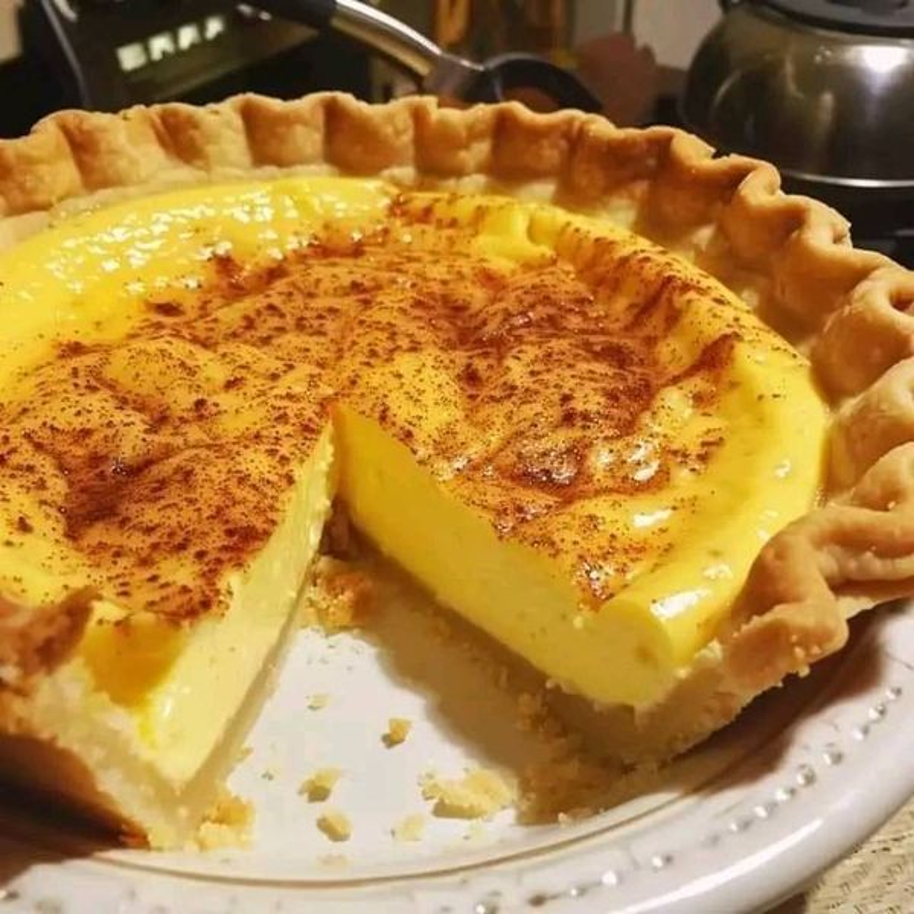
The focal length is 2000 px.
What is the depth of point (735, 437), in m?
0.484
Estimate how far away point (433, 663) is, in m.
0.490
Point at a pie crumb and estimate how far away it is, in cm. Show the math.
Pixel: (468, 794)
Opposite edges: (422, 795), (515, 792)
Span in pixels = sqrt((515 - 422)^2 + (795 - 792)^2) = 93 px
Real span ≈ 2.1 cm
Depth = focal length * real span / span in pixels = 2000 * 2.1 / 93 = 45.2 cm
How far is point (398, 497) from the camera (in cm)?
51.0
